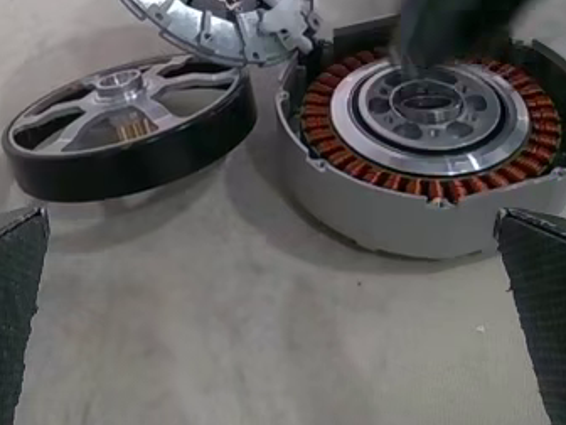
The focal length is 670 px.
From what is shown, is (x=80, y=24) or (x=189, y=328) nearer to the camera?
(x=189, y=328)

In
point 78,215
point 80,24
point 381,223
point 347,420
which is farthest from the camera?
point 80,24

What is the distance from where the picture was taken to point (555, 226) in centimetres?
9.1

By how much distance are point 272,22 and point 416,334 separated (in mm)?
106

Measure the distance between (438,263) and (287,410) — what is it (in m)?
0.060

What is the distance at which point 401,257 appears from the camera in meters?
0.190

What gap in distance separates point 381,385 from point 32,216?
100 millimetres

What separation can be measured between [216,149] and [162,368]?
62 millimetres

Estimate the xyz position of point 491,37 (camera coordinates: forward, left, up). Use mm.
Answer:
(178, -54, 46)

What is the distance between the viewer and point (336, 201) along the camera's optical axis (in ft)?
0.602

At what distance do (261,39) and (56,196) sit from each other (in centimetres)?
8.0

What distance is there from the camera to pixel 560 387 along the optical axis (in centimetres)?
8.9

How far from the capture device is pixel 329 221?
191mm

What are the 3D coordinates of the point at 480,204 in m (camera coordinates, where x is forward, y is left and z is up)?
(0.174, -0.050, 0.002)

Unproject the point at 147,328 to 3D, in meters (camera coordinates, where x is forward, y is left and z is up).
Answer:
(0.177, 0.036, -0.031)

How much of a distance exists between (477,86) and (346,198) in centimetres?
6.1

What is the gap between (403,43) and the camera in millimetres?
176

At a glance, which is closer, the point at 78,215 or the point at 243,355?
the point at 243,355

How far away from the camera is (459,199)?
172mm

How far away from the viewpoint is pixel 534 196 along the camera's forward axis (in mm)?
177

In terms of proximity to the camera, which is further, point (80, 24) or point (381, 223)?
point (80, 24)

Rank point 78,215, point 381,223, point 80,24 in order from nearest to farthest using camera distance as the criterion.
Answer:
point 381,223
point 78,215
point 80,24

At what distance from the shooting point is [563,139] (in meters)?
0.193
